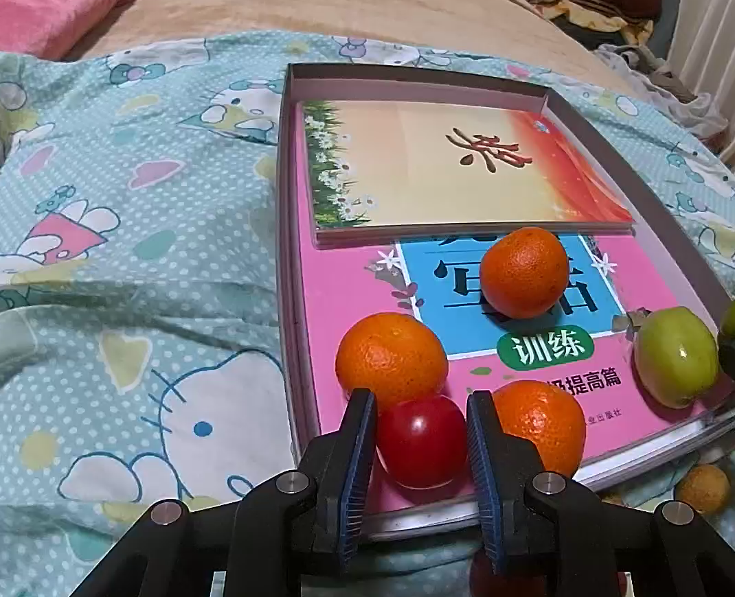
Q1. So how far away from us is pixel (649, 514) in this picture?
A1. Roughly 0.063 meters.

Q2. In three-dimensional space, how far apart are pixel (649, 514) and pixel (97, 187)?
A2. Roughly 0.274 meters.

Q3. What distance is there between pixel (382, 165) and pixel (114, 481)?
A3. Roughly 0.205 meters.

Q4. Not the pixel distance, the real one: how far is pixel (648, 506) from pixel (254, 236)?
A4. Roughly 0.210 meters.

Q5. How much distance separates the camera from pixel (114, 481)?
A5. Roughly 0.122 meters.

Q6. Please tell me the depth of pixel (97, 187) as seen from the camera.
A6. Roughly 0.202 meters.

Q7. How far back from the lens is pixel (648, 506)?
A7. Roughly 0.131 meters.

